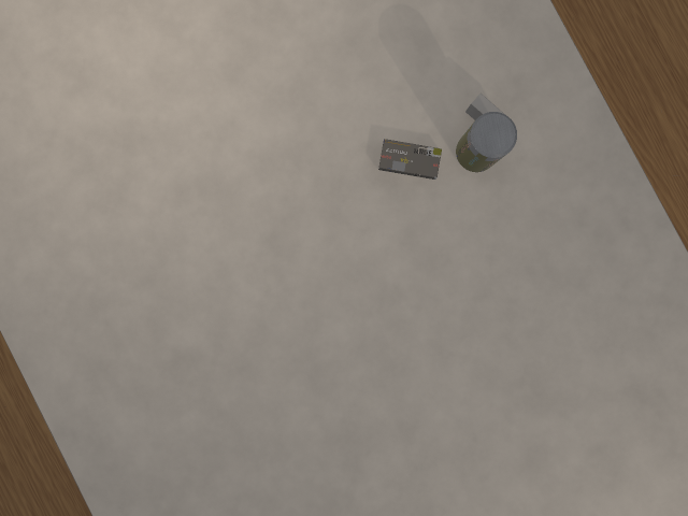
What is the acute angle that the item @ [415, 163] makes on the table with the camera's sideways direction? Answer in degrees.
about 10 degrees

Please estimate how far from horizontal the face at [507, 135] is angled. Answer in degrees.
about 0 degrees

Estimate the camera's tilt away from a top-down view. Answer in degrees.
about 2 degrees

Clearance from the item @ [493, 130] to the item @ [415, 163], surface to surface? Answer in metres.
about 0.024 m

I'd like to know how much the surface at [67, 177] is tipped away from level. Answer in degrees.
about 0 degrees

